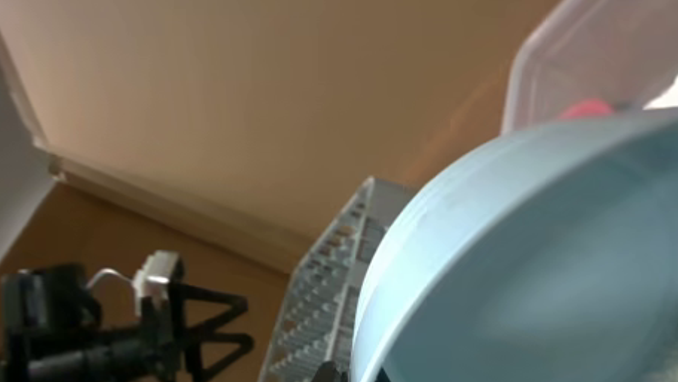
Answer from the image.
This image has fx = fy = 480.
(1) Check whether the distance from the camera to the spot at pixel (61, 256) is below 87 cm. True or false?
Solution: false
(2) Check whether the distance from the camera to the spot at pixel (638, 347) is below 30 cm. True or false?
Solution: true
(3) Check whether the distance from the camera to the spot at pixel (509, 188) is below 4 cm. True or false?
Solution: false
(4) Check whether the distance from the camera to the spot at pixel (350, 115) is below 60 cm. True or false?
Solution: false
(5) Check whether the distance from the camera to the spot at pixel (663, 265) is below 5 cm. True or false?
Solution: false
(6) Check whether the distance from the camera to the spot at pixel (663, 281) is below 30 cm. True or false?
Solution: true
